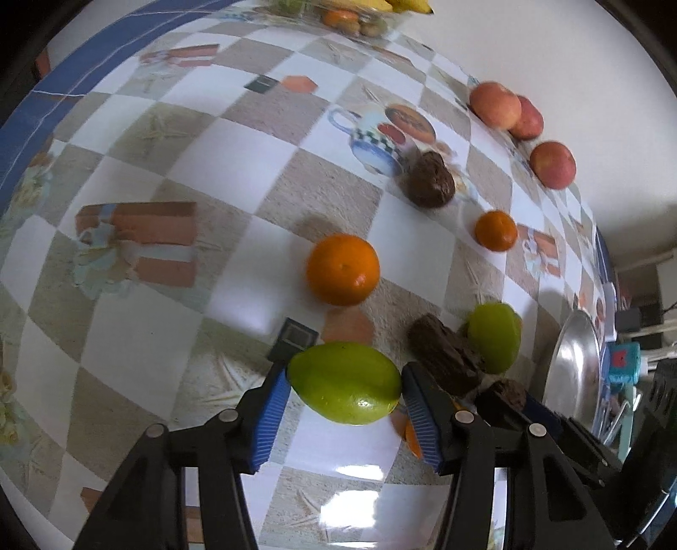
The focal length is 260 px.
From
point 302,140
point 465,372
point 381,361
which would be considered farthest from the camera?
point 302,140

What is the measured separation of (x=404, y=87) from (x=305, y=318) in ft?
0.831

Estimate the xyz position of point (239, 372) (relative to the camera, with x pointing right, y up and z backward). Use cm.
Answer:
(-5.2, -3.8, -12.0)

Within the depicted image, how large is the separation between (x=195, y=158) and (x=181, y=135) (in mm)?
27

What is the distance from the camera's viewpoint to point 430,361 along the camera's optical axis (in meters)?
0.135

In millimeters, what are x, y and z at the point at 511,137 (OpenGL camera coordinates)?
(259, 245, -279)

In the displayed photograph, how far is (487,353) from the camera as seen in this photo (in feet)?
0.477

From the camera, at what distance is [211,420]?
0.226 feet

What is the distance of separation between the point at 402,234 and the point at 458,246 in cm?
5.2

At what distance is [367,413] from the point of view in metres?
0.100

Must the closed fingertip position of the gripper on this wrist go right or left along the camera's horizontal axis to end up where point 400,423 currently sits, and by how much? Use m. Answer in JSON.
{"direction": "right", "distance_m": 0.036}

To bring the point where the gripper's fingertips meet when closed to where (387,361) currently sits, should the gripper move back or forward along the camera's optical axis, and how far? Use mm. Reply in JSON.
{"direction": "back", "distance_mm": 21}

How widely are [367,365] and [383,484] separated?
3.85 inches

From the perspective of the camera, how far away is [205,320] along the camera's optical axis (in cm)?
11.9

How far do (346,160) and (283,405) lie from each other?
15.6 centimetres

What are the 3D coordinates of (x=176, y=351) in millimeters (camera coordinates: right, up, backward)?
(-85, -27, -111)

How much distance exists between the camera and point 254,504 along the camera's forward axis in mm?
107

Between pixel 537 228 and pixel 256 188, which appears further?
pixel 537 228

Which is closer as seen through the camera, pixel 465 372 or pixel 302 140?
pixel 465 372

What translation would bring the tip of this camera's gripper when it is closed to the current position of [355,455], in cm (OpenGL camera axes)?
(0.7, -5.8, -0.2)

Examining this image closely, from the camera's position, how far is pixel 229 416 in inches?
2.84

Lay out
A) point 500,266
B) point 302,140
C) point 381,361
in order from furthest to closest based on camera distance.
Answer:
1. point 500,266
2. point 302,140
3. point 381,361

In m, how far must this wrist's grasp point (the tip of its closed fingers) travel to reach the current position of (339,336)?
0.017

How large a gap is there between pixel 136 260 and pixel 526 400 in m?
0.275

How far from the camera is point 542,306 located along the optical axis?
0.219m

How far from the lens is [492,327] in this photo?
144mm

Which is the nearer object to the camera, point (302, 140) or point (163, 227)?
point (163, 227)
